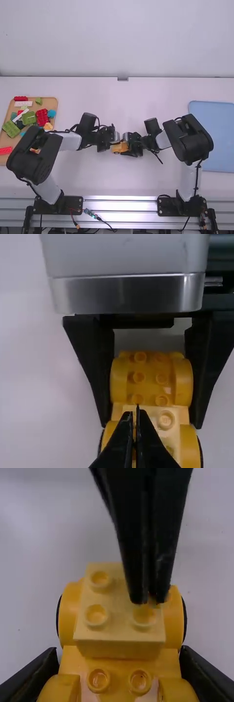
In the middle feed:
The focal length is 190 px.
- Please identify which of the spot at pixel <47, 335> and the spot at pixel <192, 345> is nearest the camera. Return JSON.
- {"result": "spot at pixel <192, 345>"}
- Please identify which of the spot at pixel <199, 339> and the spot at pixel <16, 417> is nearest the camera. Return JSON.
- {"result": "spot at pixel <199, 339>"}
- Please identify which of the spot at pixel <187, 399> and the spot at pixel <131, 322> is nearest the camera. Return JSON.
- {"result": "spot at pixel <187, 399>"}
- Please identify which of the spot at pixel <172, 440> and the car @ <152, 384> is nearest the camera. Return JSON.
- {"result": "spot at pixel <172, 440>"}
- Checking: how far is the pale yellow brick @ <165, 417> from my camera right now? [m] Return JSON.
- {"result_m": 0.112}
- What's the length of the vector from the spot at pixel <16, 417> to the spot at pixel <187, 399>? [m] Return JSON.
- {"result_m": 0.136}
- In three-dimensional space, how far apart are the pale yellow brick @ <165, 417> and the car @ <152, 384>? [m] Return JSON.
- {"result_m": 0.024}
